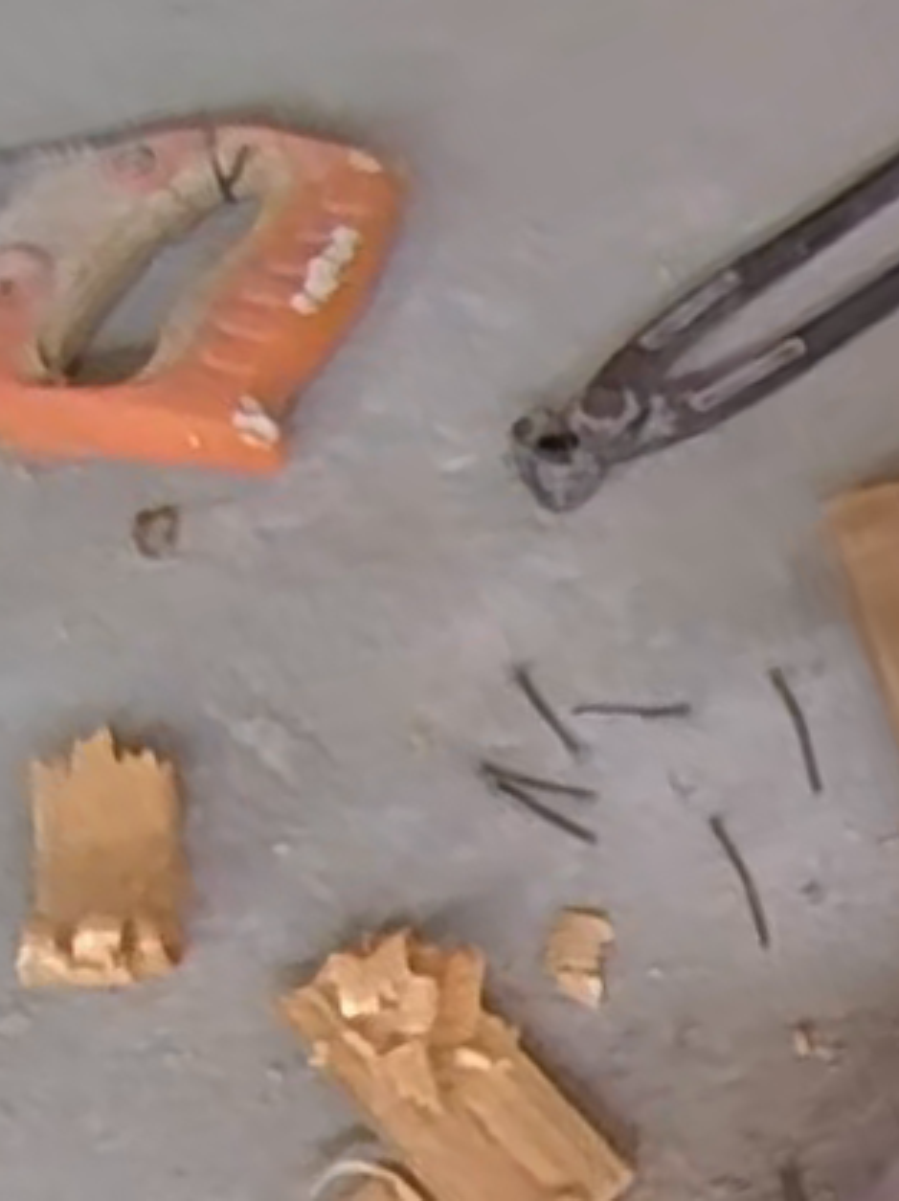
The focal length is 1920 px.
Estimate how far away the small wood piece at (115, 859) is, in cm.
45.6
